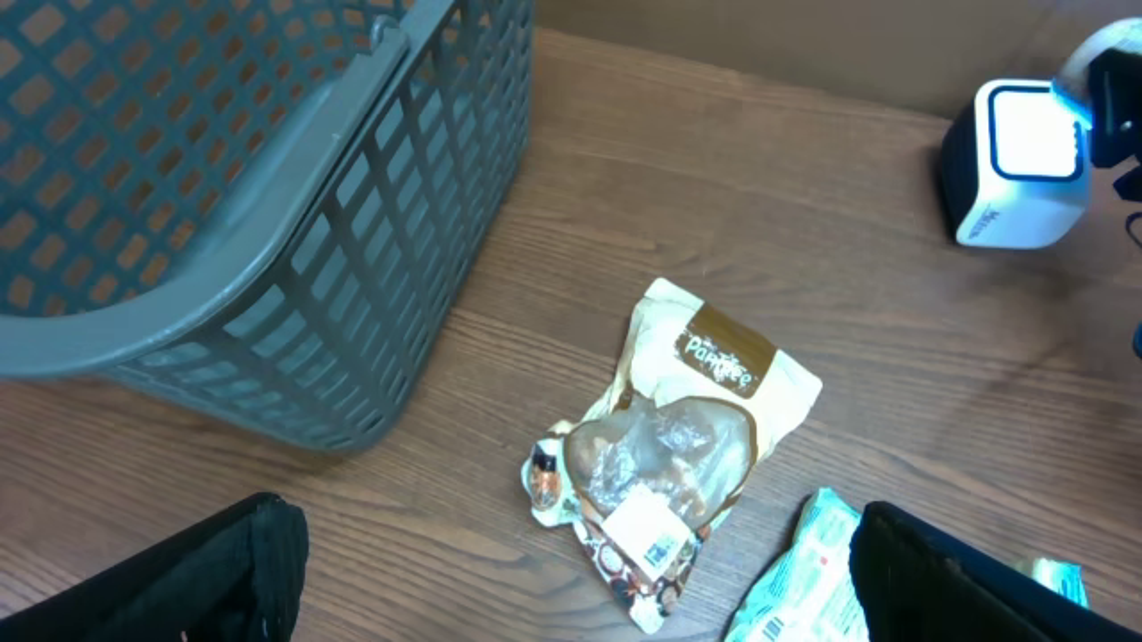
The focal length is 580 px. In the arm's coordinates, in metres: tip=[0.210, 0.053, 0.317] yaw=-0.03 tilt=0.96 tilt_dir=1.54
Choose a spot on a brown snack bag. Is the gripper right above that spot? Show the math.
Brown snack bag: pixel (636, 473)
Where the gripper would land: (566, 614)
Error right in the image ≈ 0.045 m
Error up in the image ≈ 0.084 m
Image right, in the arm's axes = (cos(yaw), sin(yaw)) = (cos(-0.03), sin(-0.03)) = (1.000, -0.030)
Image up, in the arm's axes = (-sin(yaw), cos(yaw)) = (0.030, 1.000)
Move = error right · image right + error up · image up = 0.045 · (1.000, -0.030) + 0.084 · (0.030, 1.000) = (0.048, 0.083) m
Target = tip + move = (0.210, 0.053) + (0.048, 0.083) = (0.258, 0.136) m
Distance to move = √(0.048² + 0.083²) = 0.096 m
Lined up (within 0.02 m)? 0.096 ≥ 0.02, so no
